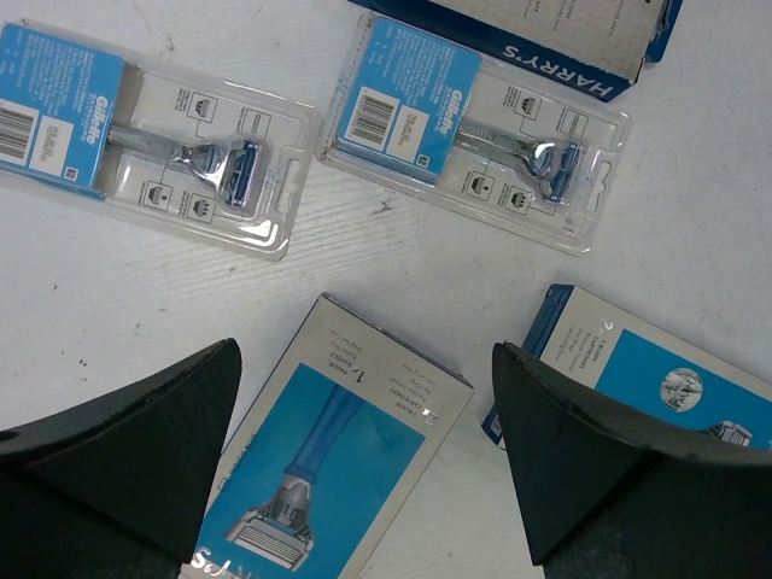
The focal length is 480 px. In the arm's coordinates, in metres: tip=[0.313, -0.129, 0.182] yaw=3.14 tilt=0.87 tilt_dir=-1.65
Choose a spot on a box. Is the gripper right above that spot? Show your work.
Box: at (352, 415)
Going straight down, the gripper lands at: (358, 318)
Gap right in the picture ≈ -0.003 m
Gap up in the picture ≈ -0.059 m
Picture right, in the arm's axes = (cos(yaw), sin(yaw)) = (cos(3.14), sin(3.14)) = (-1.000, 0.002)
Picture up, in the arm's axes = (-sin(yaw), cos(yaw)) = (-0.002, -1.000)
Move = gap right * picture right + gap up * picture up = -0.003 * (-1.000, 0.002) + (-0.059) * (-0.002, -1.000) = (0.003, 0.059) m
Goal = tip + move = (0.313, -0.129) + (0.003, 0.059) = (0.316, -0.070) m
Length of the move = sqrt(0.003^2 + 0.059^2) = 0.059 m
Lined up (within 0.02 m)? 0.059 >= 0.02, so no
